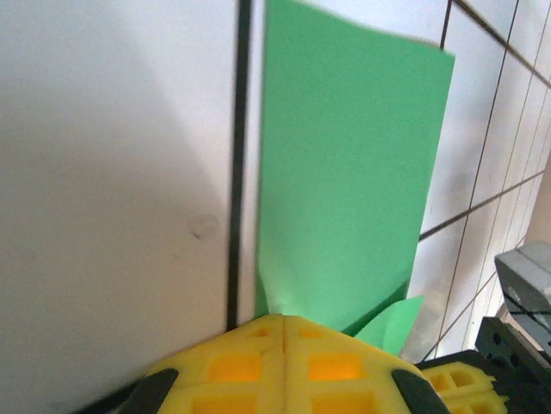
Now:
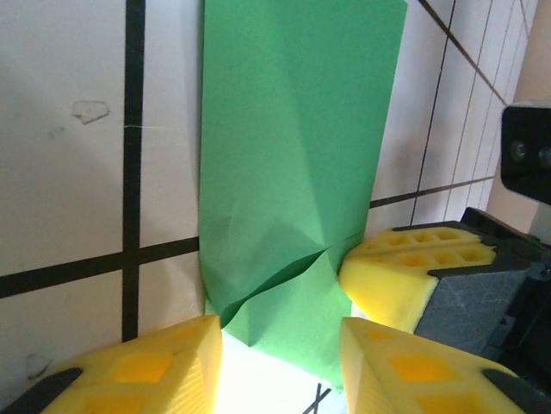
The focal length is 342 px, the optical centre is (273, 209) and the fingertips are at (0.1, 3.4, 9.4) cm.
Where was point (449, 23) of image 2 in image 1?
[508, 35]
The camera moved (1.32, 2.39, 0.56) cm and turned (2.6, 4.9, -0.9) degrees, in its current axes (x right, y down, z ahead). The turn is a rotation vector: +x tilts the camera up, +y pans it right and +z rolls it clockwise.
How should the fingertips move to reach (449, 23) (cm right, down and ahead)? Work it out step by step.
Match in image 1: (508, 35)
Lens distortion: small
Without the rotation = (508, 35) rotated by (-2.6, -4.9, 0.9) degrees = (465, 66)
Disparity in y = 66 - 23 = 43 px
Pixels from centre = 66 - 209 = -143 px
Depth = (focal length · move down - pixels from centre · move ahead) / disparity = (342 · 2.39 - (-143) · 0.56) / 43 = (817.38 - (-80.08)) / 43 = 897.46 / 43 = 20.9 cm
Right of the camera ≈ 10.9 cm
Down from the camera ≈ -11.5 cm
Offset = (right, down, depth) - fingertips = (10.9, -11.5, 20.9) - (0.1, 3.4, 9.4) = (10.8, -14.9, 11.5) cm
Between the fingers? no
